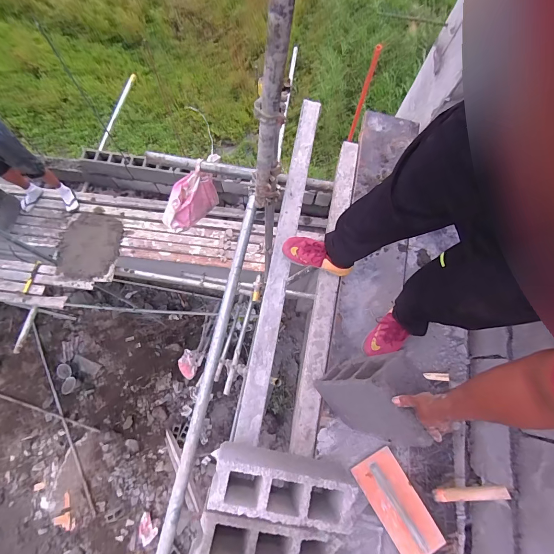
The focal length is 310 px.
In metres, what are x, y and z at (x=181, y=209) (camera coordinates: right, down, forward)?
(-0.455, -0.324, 1.475)

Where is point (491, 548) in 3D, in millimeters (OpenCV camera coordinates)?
(719, 908, 1045)

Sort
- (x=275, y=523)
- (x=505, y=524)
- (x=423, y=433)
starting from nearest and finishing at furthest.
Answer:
(x=423, y=433)
(x=275, y=523)
(x=505, y=524)

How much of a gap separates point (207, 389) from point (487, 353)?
111.3 centimetres

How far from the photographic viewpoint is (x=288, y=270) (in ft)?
3.977

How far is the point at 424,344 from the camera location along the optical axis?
1243 millimetres

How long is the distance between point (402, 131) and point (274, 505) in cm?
161.5

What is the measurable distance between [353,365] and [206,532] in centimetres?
61.1

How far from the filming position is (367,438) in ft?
3.706

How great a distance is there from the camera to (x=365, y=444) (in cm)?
112.3

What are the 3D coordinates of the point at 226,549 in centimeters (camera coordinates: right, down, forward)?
(-14.0, 76.2, 87.2)

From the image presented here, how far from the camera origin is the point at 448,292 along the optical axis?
2.659 ft

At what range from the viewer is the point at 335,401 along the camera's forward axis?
1024mm

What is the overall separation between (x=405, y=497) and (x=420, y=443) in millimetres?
488

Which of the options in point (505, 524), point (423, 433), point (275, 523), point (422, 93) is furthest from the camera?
point (422, 93)

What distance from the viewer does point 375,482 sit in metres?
1.070

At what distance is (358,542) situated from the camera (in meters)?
1.023

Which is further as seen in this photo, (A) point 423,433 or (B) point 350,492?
(B) point 350,492

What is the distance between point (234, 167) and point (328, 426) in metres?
1.128

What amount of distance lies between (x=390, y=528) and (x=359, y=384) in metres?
0.620

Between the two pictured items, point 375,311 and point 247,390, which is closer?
point 247,390

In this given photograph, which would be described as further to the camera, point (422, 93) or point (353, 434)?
point (422, 93)

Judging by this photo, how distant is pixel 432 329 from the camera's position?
49.42 inches
